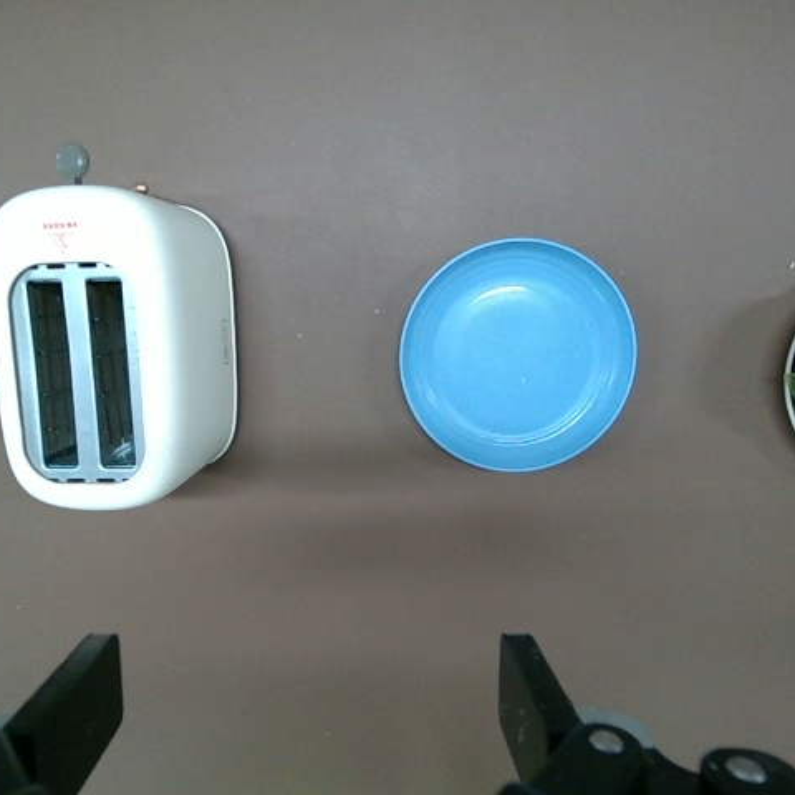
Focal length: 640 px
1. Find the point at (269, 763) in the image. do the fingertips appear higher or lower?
higher
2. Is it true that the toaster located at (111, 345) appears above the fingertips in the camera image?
yes
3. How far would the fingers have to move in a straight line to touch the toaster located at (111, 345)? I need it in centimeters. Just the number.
34.1
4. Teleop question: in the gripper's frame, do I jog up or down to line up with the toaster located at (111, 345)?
up
